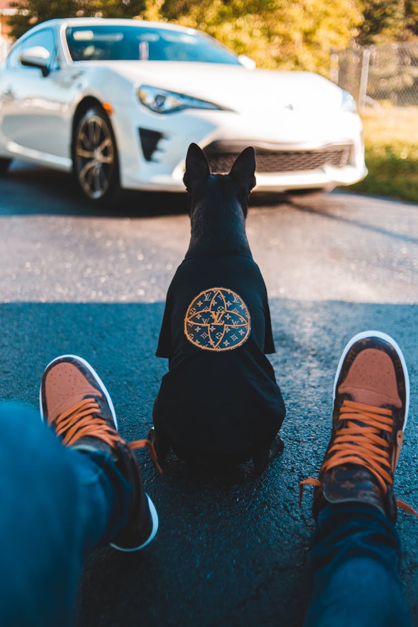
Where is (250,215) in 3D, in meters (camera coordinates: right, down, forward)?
(0.36, -0.83, 5.38)

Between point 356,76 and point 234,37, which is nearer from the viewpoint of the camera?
point 234,37

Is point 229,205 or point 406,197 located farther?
point 406,197

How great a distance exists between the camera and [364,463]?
1657 mm

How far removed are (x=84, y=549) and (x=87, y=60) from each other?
541cm

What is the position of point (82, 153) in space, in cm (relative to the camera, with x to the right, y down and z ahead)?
(-113, -142, 561)

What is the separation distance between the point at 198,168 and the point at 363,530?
1.28 m

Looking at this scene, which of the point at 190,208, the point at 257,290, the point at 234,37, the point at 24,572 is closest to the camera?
the point at 24,572

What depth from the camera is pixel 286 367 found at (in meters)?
2.77

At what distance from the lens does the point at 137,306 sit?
3.42 m

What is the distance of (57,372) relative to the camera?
199cm

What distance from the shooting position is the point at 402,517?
1.82 metres

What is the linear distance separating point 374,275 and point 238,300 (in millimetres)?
2371

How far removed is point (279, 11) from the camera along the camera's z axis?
12.0 meters

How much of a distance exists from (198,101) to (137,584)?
4043mm

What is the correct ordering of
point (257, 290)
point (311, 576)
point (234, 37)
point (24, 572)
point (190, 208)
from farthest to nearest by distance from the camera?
point (234, 37) → point (190, 208) → point (257, 290) → point (311, 576) → point (24, 572)

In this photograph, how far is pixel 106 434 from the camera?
5.35 feet

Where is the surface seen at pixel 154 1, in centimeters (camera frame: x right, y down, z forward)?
(-107, -615, 1241)

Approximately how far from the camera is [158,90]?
193 inches

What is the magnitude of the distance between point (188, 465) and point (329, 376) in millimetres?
888

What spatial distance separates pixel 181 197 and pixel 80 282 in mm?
2655

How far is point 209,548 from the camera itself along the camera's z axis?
1689 millimetres

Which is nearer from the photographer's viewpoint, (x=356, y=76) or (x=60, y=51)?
(x=60, y=51)
